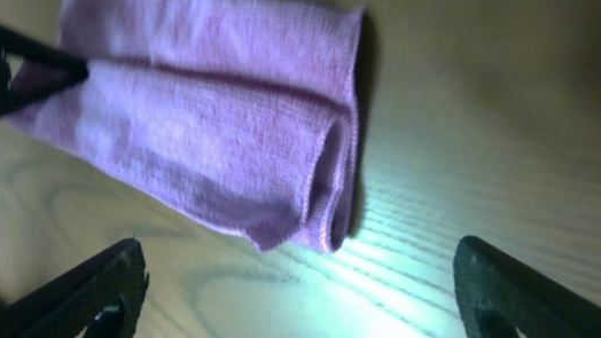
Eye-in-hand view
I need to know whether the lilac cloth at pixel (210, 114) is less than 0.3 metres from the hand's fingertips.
yes

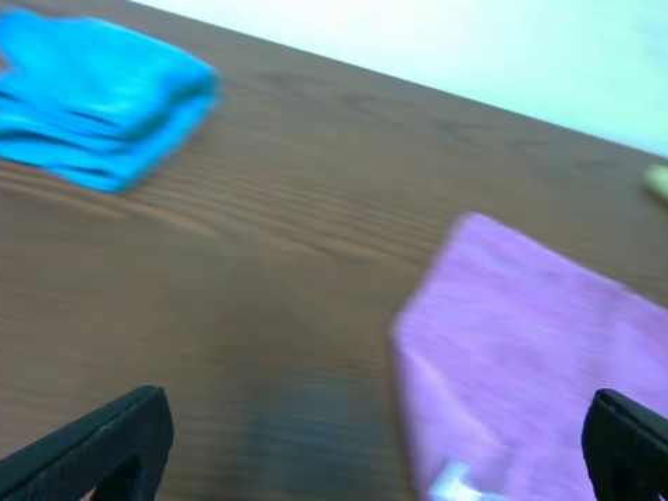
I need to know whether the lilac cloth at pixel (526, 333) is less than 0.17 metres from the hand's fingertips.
no

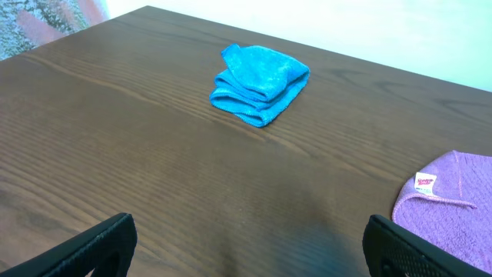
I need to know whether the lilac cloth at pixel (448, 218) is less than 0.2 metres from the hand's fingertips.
no

